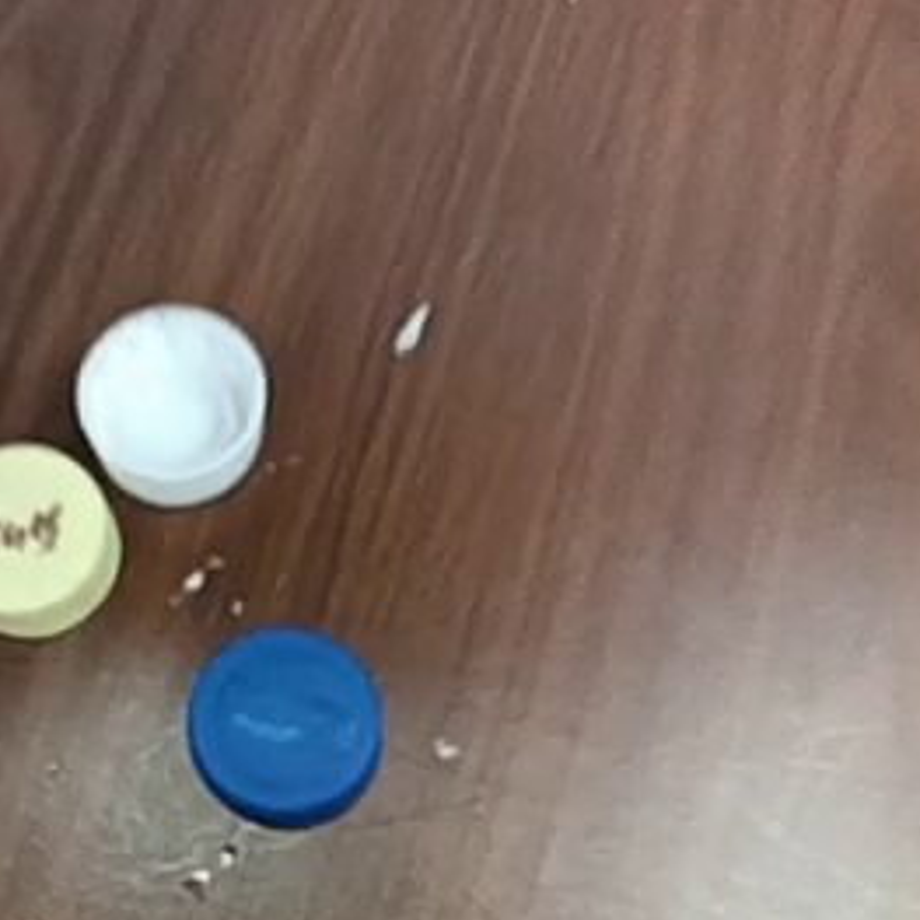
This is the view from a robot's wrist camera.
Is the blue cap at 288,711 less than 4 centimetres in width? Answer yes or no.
yes

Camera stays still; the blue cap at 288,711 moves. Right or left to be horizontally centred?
right

